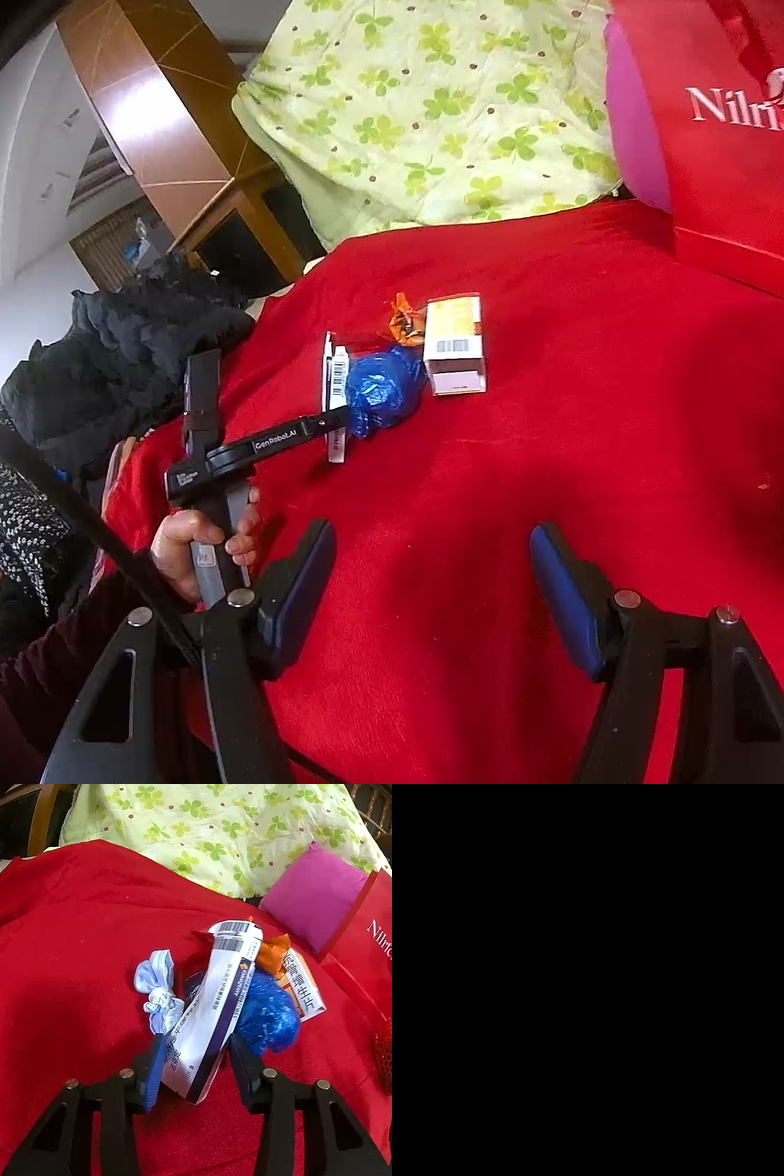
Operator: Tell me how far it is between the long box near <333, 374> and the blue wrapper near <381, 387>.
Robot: 5 cm
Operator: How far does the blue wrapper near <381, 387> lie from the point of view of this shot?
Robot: 33 cm
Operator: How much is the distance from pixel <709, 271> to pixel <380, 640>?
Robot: 43 cm
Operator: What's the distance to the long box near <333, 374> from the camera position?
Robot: 34 cm
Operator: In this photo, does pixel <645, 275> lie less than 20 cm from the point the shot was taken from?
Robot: No
